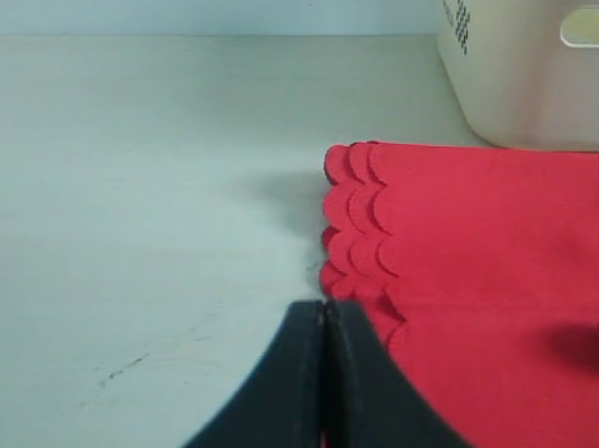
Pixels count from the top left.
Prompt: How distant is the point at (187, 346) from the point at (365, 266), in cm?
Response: That's roughly 11.0 cm.

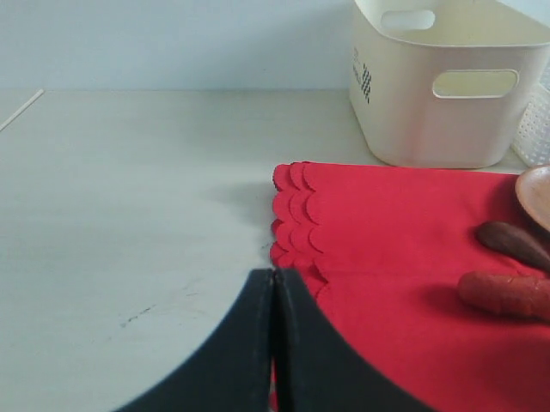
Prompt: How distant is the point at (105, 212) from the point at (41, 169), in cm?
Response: That's roughly 12.4 cm.

